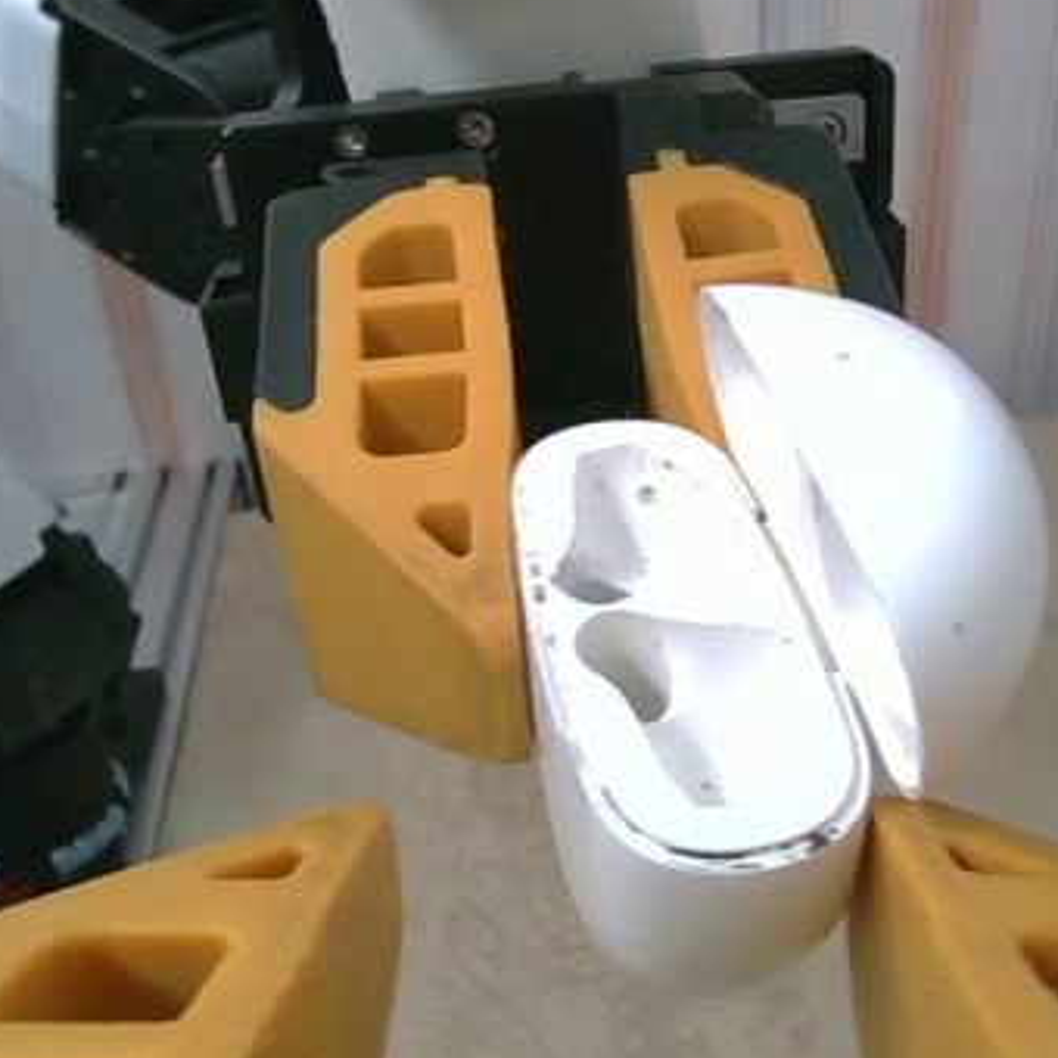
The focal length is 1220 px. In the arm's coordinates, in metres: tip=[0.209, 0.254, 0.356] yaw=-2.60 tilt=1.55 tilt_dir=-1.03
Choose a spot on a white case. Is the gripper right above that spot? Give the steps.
White case: at (673, 723)
Going straight down, the gripper lands at: (643, 882)
Gap right in the picture ≈ 0.002 m
Gap up in the picture ≈ 0.000 m
Picture right, in the arm's axes = (cos(yaw), sin(yaw)) = (cos(-2.60), sin(-2.60)) = (-0.857, -0.516)
Picture up, in the arm's axes = (-sin(yaw), cos(yaw)) = (0.516, -0.857)
Move = gap right × picture right + gap up × picture up = 0.002 × (-0.857, -0.516) + 0.000 × (0.516, -0.857) = (-0.002, -0.001) m
Goal = tip + move = (0.209, 0.254) + (-0.002, -0.001) = (0.207, 0.253) m
Length of the move = √((-0.002)² + (-0.001)²) = 0.002 m
Lined up (within 0.02 m)? 0.002 < 0.02, so yes
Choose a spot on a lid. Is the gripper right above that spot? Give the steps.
Lid: at (888, 502)
Going straight down, the gripper lands at: (643, 882)
Gap right in the picture ≈ 0.017 m
Gap up in the picture ≈ 0.004 m
Picture right, in the arm's axes = (cos(yaw), sin(yaw)) = (cos(-2.60), sin(-2.60)) = (-0.857, -0.516)
Picture up, in the arm's axes = (-sin(yaw), cos(yaw)) = (0.516, -0.857)
Move = gap right × picture right + gap up × picture up = 0.017 × (-0.857, -0.516) + 0.004 × (0.516, -0.857) = (-0.013, -0.012) m
Goal = tip + move = (0.209, 0.254) + (-0.013, -0.012) = (0.196, 0.242) m
Length of the move = √((-0.013)² + (-0.012)²) = 0.018 m
Lined up (within 0.02 m)? 0.018 < 0.02, so yes
